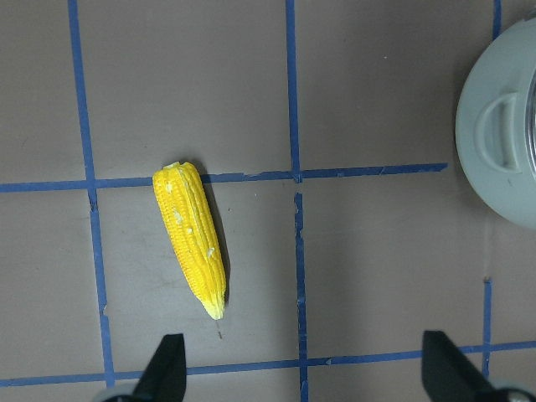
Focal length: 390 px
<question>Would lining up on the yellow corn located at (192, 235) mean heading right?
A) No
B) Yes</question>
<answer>A</answer>
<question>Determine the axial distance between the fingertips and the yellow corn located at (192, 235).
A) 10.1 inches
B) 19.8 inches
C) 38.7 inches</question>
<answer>A</answer>
